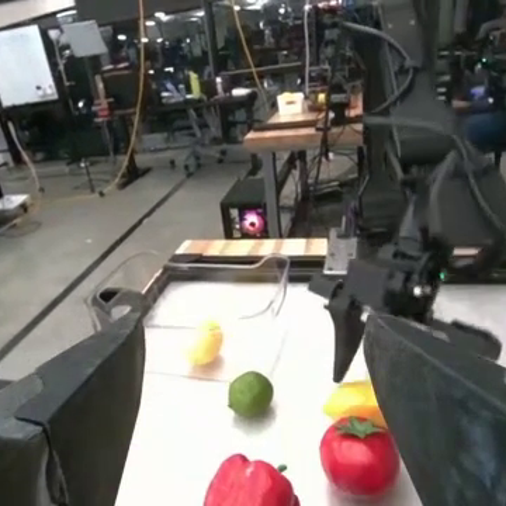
Question: The gripper tips — how far from the red pepper?
1: 26 inches
2: 12 inches
3: 6 inches
4: 3 inches
Answer: 2

